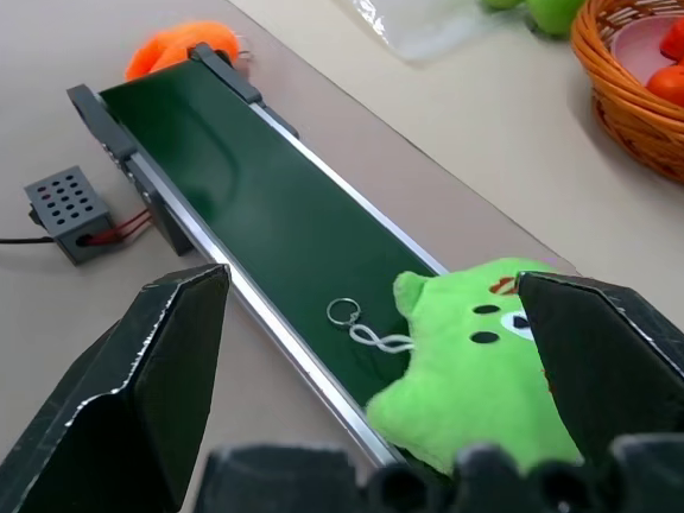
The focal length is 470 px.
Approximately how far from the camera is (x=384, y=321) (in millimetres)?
236

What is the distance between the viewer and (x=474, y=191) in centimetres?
37.6

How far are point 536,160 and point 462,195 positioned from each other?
0.267 ft

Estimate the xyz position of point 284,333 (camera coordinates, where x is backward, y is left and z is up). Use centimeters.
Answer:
(-23.1, 2.8, -3.8)

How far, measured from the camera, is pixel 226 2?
557 mm

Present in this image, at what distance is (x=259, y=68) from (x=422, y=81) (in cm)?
16.5

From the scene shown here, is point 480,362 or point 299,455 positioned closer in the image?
point 299,455

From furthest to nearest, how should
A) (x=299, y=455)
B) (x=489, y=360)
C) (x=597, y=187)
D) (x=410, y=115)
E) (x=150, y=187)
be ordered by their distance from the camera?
(x=410, y=115) > (x=597, y=187) > (x=150, y=187) > (x=489, y=360) > (x=299, y=455)

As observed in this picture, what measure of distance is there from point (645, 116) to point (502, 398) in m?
0.263

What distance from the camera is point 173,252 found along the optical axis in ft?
1.108

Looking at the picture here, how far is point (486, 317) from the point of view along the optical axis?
0.209 meters

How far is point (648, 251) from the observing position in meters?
0.338

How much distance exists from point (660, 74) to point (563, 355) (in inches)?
16.42

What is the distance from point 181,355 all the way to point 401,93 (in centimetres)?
43.1

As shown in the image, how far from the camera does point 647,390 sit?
0.213 feet

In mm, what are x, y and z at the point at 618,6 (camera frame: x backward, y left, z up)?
(-439, -261, 237)

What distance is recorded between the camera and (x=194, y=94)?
1.141 ft

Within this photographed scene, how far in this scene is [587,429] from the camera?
0.262 ft

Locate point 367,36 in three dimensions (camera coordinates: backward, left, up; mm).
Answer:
(-514, -28, 243)

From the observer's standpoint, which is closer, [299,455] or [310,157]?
[299,455]

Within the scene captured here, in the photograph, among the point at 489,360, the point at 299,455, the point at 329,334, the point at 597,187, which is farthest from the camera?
the point at 597,187

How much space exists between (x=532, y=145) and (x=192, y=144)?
0.937 feet

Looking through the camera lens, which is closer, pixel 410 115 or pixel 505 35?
pixel 410 115
